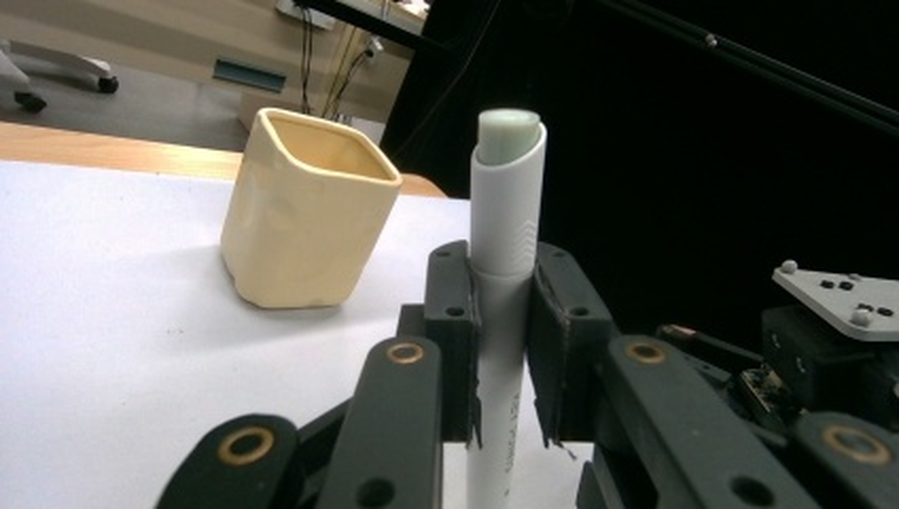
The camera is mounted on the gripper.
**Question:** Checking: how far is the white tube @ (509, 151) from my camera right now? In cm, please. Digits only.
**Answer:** 8.3

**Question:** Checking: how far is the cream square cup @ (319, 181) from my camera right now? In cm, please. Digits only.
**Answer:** 25.2

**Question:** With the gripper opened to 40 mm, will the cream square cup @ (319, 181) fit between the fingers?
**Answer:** no

